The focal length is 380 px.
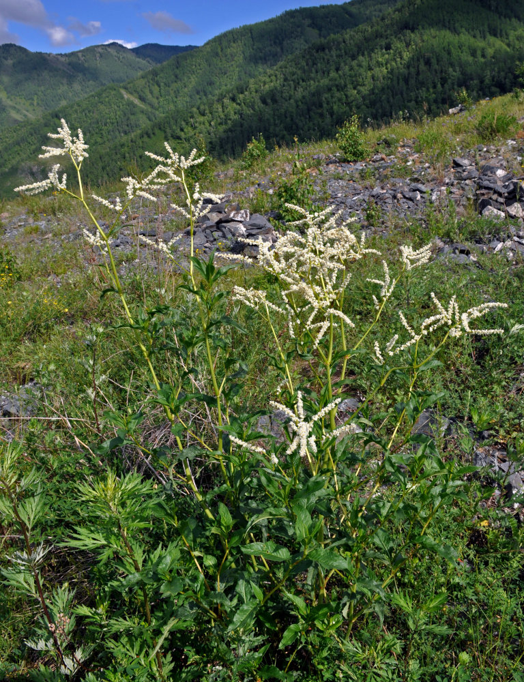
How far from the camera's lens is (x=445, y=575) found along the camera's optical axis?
6.50ft

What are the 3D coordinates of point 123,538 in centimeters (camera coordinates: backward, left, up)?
(-152, 55, -78)

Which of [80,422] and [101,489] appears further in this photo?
[80,422]

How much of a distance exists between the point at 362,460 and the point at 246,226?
292 inches

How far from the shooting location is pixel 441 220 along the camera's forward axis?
713 centimetres

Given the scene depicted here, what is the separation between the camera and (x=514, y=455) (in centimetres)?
215

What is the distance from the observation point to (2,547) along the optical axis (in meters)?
2.41

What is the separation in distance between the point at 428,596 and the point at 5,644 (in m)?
2.21

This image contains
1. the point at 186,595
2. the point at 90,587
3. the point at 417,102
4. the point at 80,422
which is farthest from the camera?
the point at 417,102

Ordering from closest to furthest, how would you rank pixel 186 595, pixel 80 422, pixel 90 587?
pixel 186 595 → pixel 90 587 → pixel 80 422

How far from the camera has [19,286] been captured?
677 cm

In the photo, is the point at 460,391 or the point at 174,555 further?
the point at 460,391

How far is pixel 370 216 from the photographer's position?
8172mm

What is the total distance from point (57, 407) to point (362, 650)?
9.04 feet

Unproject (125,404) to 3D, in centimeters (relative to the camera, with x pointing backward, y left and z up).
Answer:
(-343, 121, -56)

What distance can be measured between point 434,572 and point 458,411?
5.42ft

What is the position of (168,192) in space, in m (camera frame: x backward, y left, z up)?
(-12.72, 3.10, 4.90)

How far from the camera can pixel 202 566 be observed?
1.86 meters

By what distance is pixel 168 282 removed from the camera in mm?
5270

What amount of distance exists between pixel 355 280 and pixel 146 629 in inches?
176

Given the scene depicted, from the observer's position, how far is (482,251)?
576cm

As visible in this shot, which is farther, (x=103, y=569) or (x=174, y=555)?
(x=103, y=569)

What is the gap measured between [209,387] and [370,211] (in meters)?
6.76
